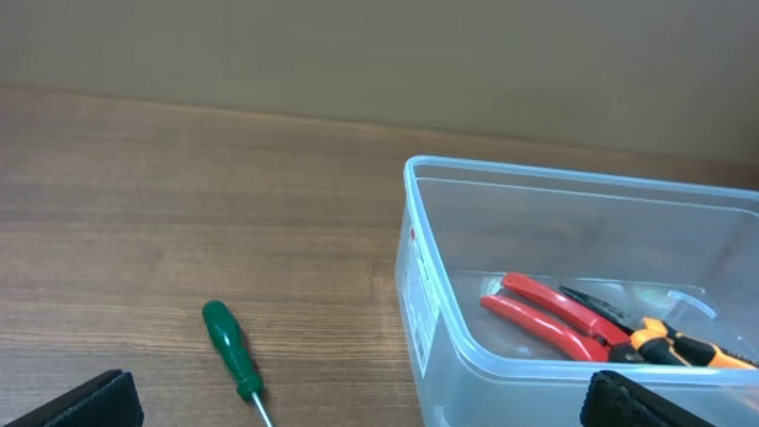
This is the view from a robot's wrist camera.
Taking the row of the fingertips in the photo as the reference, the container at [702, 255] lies above it.
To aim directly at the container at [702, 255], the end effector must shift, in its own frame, down.
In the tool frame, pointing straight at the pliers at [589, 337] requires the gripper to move down.
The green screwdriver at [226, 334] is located 211 mm from the end effector's fingertips.
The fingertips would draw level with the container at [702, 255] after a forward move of 285 mm.
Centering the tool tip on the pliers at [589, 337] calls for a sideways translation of 157 mm to the right.
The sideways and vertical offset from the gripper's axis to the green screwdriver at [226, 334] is 85 mm to the left and 112 mm down.
